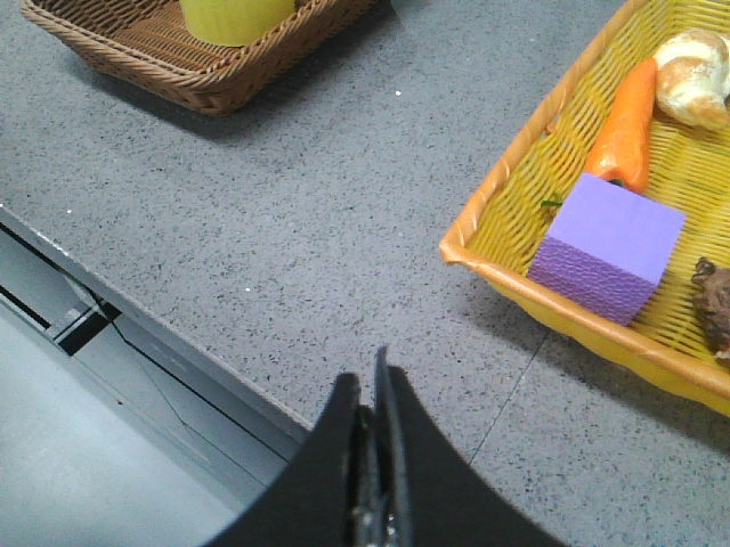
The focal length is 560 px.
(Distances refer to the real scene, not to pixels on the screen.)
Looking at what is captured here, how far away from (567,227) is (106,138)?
0.38 meters

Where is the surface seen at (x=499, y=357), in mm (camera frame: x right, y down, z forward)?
(82, 58, 337)

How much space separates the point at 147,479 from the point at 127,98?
0.86 m

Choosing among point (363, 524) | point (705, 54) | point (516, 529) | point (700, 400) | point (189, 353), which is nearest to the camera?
point (516, 529)

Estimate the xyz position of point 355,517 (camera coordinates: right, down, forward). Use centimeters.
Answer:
(-0.1, 3.3, 7.3)

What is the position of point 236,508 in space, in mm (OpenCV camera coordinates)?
(-238, 476, 1082)

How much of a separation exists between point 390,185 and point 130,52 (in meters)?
0.23

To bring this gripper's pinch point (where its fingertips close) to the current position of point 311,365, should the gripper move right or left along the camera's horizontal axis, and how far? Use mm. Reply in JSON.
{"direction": "left", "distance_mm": 33}

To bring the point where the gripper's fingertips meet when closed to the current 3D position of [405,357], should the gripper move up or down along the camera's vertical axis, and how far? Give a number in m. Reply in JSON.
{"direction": "down", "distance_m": 0.027}

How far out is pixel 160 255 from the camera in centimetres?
39.5

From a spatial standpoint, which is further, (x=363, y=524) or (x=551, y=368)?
(x=551, y=368)

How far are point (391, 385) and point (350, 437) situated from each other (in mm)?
19

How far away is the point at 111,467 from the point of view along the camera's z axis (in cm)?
113.5

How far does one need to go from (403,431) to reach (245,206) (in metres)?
0.36

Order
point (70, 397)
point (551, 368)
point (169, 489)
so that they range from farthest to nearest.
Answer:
1. point (70, 397)
2. point (169, 489)
3. point (551, 368)

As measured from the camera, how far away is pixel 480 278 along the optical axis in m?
0.37

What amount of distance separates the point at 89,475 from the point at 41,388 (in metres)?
0.26

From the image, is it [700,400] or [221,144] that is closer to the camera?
[700,400]

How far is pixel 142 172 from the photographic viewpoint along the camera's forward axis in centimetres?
45.0

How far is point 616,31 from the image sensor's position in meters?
0.43

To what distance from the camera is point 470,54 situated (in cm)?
54.3

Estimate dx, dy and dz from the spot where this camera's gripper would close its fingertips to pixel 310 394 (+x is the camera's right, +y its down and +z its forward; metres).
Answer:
(-0.032, 0.046, 0.209)

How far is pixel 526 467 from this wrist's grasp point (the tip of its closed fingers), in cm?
21.3

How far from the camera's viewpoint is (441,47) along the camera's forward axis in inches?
21.72

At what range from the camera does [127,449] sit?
115.8 cm

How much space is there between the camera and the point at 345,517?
6.7 cm

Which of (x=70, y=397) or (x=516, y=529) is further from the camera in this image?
(x=70, y=397)
